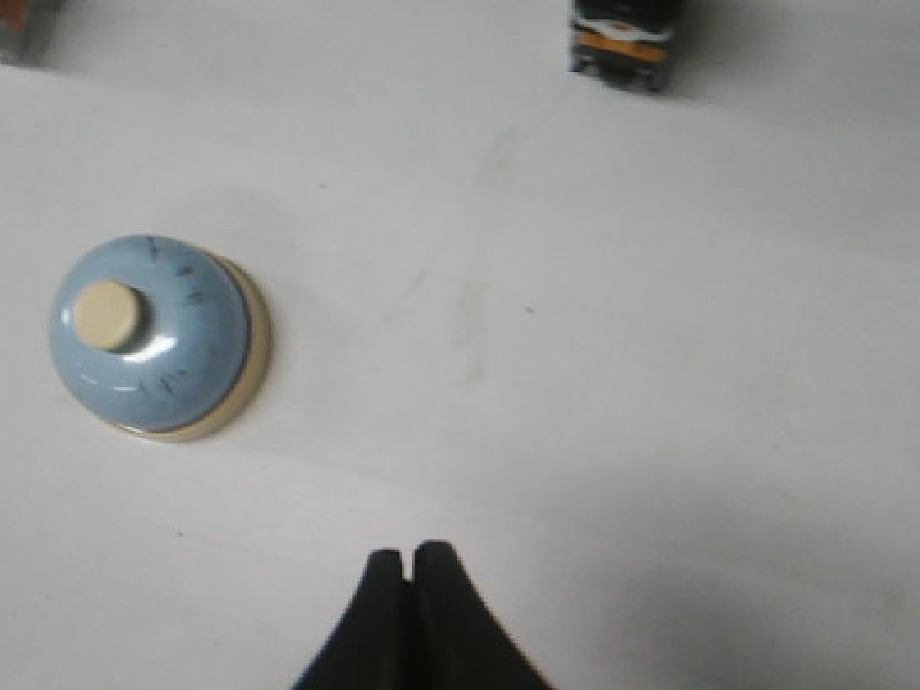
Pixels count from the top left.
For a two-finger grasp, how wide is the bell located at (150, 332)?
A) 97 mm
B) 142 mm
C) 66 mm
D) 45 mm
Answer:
C) 66 mm
